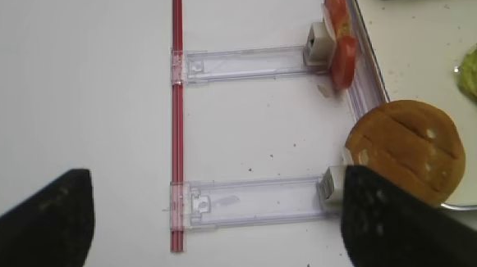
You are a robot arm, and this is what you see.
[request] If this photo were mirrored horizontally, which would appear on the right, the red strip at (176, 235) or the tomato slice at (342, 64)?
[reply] The red strip.
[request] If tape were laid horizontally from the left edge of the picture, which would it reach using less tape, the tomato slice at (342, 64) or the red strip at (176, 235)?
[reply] The red strip.
